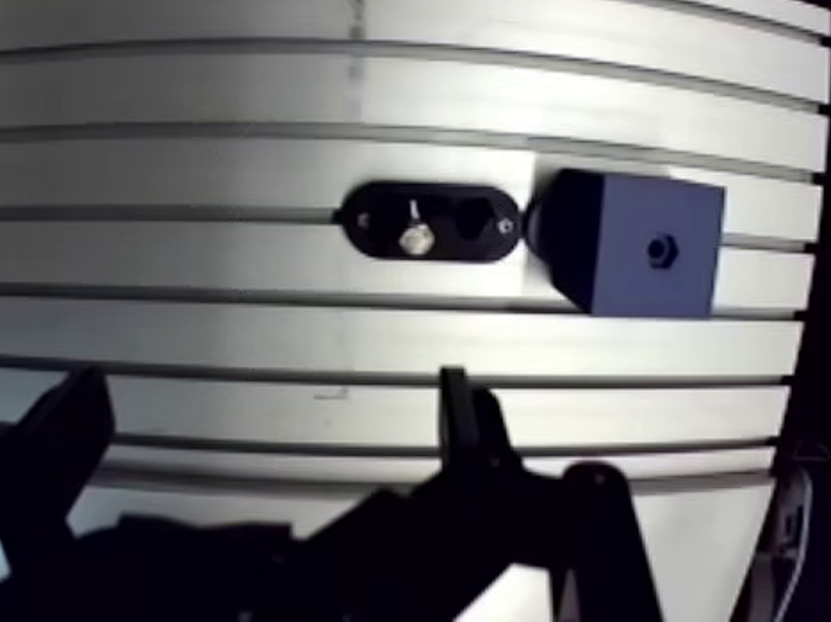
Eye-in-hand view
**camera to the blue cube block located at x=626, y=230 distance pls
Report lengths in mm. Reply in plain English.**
Measured from the camera, the blue cube block located at x=626, y=230 is 338 mm away.

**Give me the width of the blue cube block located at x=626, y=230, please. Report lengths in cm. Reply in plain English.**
The span of the blue cube block located at x=626, y=230 from edge to edge is 7.3 cm.

